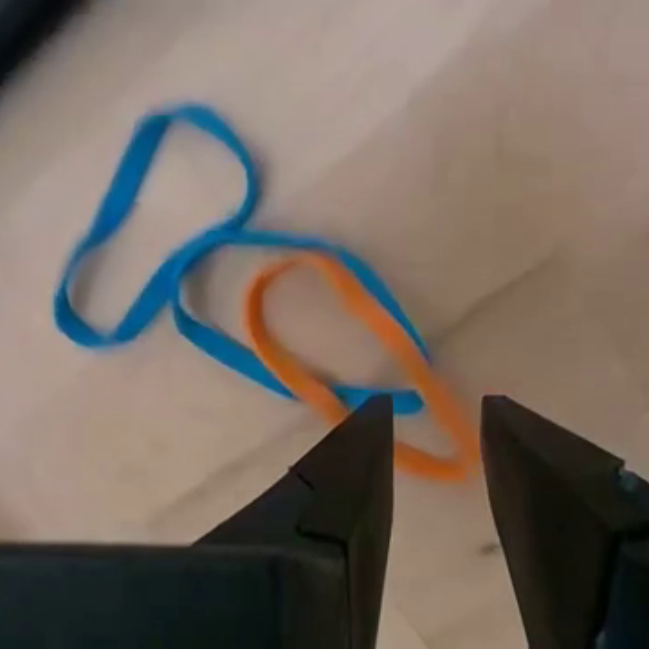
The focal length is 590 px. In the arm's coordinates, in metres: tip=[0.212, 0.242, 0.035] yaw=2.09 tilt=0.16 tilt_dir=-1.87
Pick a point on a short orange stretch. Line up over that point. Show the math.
Short orange stretch: pixel (437, 467)
Spot straight below the gripper: (441, 372)
Offset right in the image: about -0.001 m
Offset up in the image: about -0.027 m
Image right, in the arm's axes = (cos(yaw), sin(yaw)) = (cos(2.09), sin(2.09)) = (-0.496, 0.868)
Image up, in the arm's axes = (-sin(yaw), cos(yaw)) = (-0.868, -0.496)
Move = offset right * image right + offset up * image up = -0.001 * (-0.496, 0.868) + (-0.027) * (-0.868, -0.496) = (0.024, 0.013) m
Goal = tip + move = (0.212, 0.242) + (0.024, 0.013) = (0.236, 0.255) m
Distance to move = sqrt(0.024^2 + 0.013^2) = 0.027 m
Lined up to begin with (within 0.02 m)? 0.027 >= 0.02, so no
